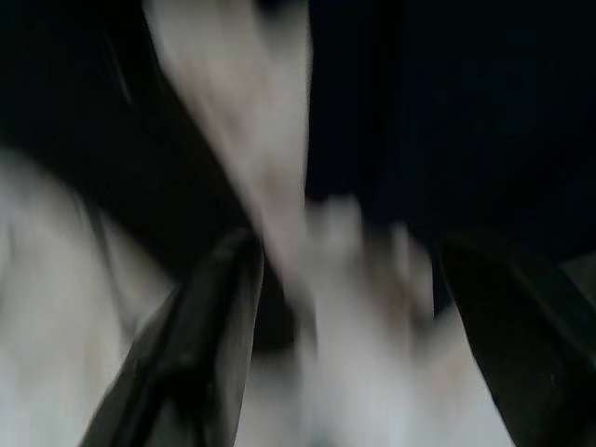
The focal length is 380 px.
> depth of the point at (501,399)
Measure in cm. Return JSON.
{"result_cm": 7.1}
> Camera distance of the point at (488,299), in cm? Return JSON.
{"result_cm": 8.0}
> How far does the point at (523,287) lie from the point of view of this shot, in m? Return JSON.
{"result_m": 0.067}
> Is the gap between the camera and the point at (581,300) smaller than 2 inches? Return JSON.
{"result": false}
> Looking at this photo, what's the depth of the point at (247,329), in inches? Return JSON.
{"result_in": 3.2}
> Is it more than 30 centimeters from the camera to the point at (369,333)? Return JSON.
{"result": true}
